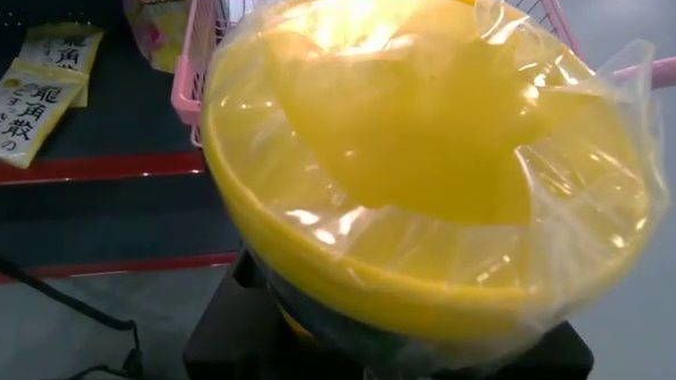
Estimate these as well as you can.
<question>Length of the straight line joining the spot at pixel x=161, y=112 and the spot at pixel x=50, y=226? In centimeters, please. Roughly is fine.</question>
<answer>About 57 cm</answer>
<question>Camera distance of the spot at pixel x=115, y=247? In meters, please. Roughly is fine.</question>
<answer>About 0.93 m</answer>
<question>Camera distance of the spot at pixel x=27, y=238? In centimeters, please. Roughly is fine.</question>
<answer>About 92 cm</answer>
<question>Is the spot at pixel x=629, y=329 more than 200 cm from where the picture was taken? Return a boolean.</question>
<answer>False</answer>
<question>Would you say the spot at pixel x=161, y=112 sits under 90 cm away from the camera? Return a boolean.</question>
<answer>True</answer>
